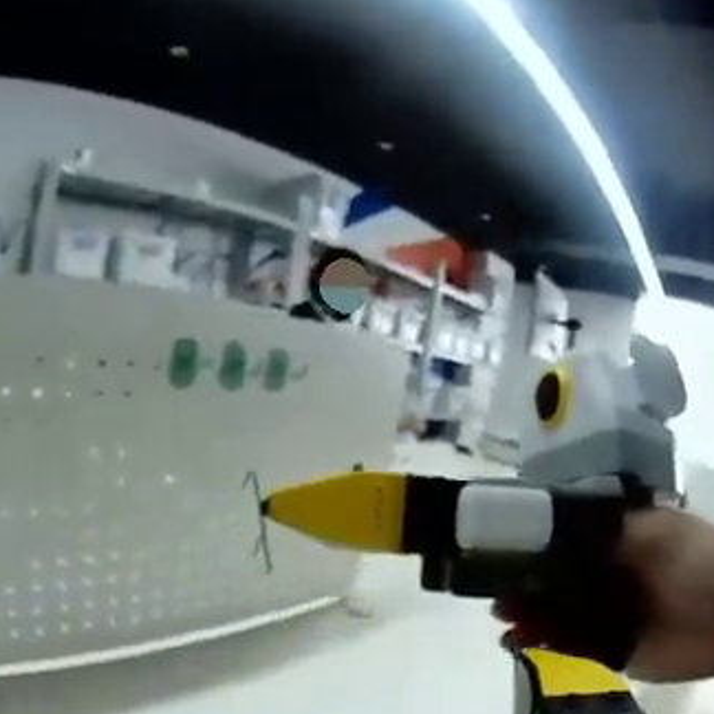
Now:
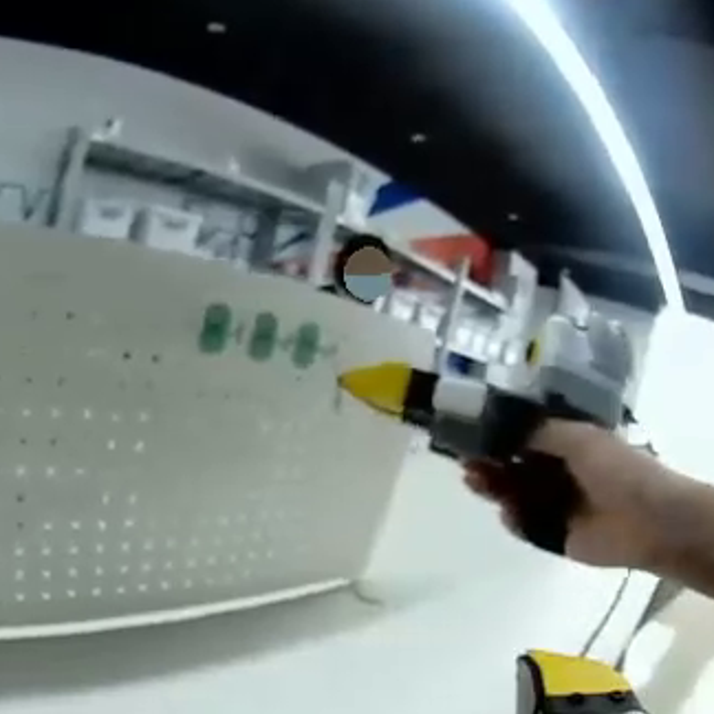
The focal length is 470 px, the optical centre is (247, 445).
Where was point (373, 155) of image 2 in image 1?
[343, 167]
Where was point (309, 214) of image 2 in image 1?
[282, 231]
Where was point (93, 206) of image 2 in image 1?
[67, 236]
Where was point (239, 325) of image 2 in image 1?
[208, 357]
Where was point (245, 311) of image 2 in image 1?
[213, 344]
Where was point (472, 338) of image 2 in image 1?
[454, 342]
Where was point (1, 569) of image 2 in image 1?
out of view
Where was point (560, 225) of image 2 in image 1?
[535, 222]
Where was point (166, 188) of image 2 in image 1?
[139, 214]
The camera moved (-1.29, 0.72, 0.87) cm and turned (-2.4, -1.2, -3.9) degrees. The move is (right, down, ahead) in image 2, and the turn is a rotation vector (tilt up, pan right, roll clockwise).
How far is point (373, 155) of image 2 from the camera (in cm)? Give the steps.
Match in image 1: (343, 167)
Lens distortion: too large to triangulate
Depth ≈ 310.4 cm
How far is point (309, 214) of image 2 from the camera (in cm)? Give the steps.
Match in image 1: (282, 231)
Lens distortion: too large to triangulate
Depth ≈ 271.2 cm
